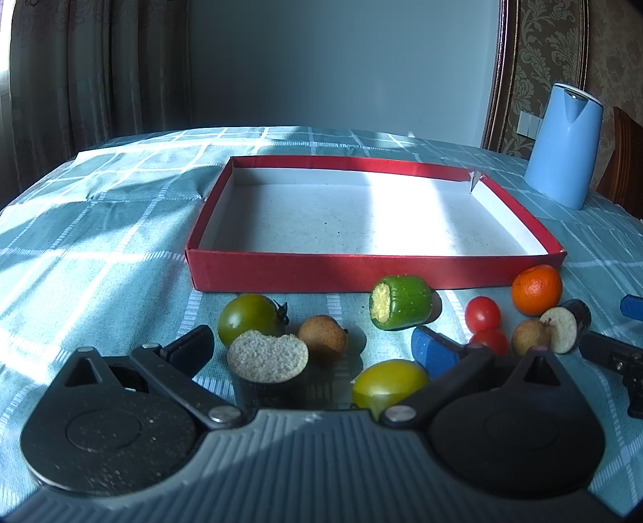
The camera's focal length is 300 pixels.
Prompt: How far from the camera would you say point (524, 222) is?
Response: approximately 26.6 centimeters

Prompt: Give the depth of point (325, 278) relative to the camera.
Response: approximately 18.6 centimeters

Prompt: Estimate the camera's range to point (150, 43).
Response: approximately 80.4 centimeters

